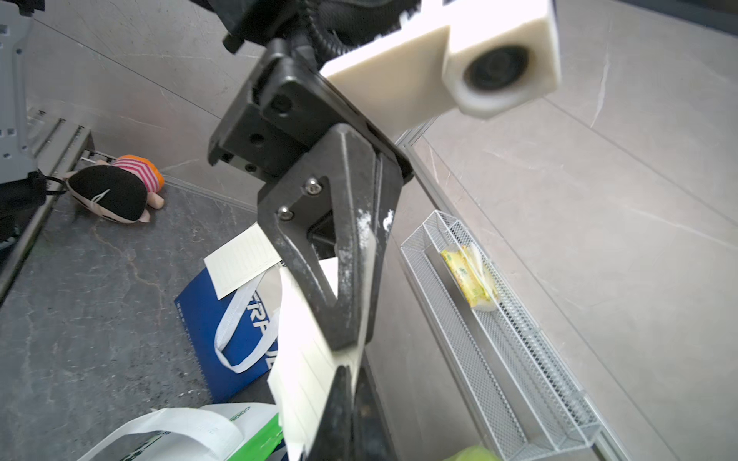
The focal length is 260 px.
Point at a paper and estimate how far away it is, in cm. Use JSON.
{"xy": [247, 255], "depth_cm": 40.8}
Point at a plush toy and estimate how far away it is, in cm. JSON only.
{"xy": [113, 189], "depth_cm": 46.2}
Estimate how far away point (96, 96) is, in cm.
56.1
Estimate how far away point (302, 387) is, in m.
0.098
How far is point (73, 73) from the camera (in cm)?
52.5
